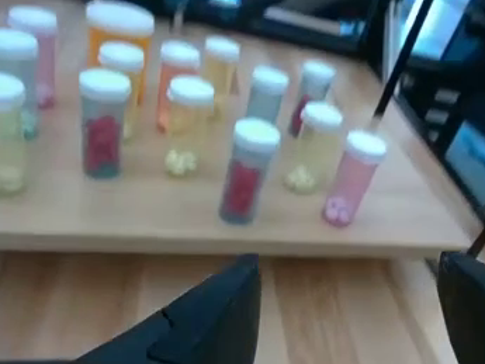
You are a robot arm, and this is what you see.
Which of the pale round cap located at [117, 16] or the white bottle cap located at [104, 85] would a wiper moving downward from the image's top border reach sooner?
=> The pale round cap
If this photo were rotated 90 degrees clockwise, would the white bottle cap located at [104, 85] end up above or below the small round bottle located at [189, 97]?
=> Above
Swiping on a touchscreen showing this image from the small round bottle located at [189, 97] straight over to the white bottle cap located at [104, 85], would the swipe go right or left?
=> Left
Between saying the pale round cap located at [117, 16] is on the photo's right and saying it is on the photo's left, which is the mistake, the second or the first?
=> The first
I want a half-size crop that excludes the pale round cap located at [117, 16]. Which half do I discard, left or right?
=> Left
